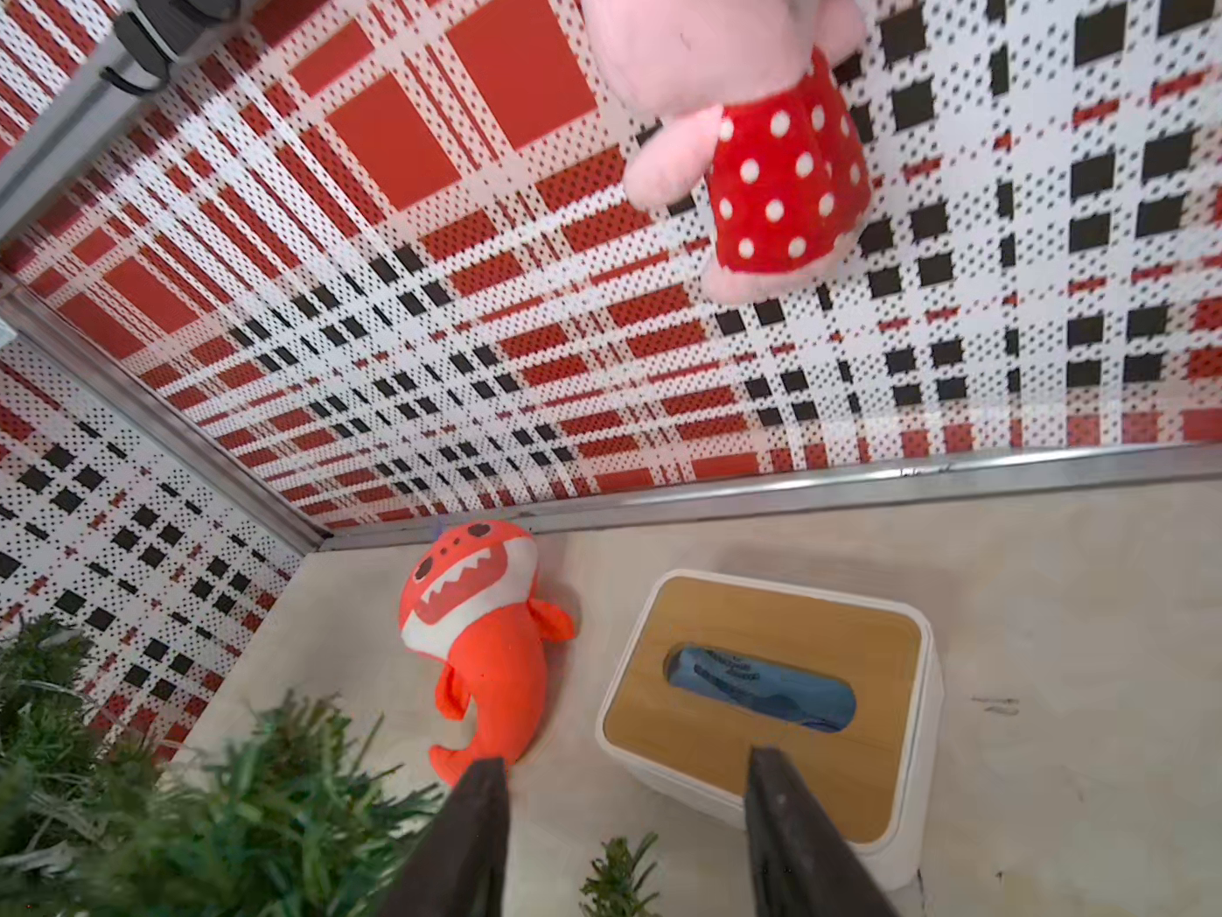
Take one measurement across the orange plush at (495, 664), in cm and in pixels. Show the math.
Real size ≈ 18.0 cm
Edges: (464, 527), (517, 759)
Apparent size = sqrt((517 - 464)^2 + (759 - 527)^2) = 238 px
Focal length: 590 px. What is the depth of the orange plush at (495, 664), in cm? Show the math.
Depth = focal length * real size / apparent size = 590 * 18.0 / 238 = 44.6 cm
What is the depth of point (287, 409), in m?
0.68
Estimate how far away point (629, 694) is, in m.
0.38
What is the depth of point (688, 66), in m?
0.23
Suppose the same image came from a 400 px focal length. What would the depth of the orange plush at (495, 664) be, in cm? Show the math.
Depth = focal length * real size / apparent size = 400 * 18.0 / 238 = 30.3 cm
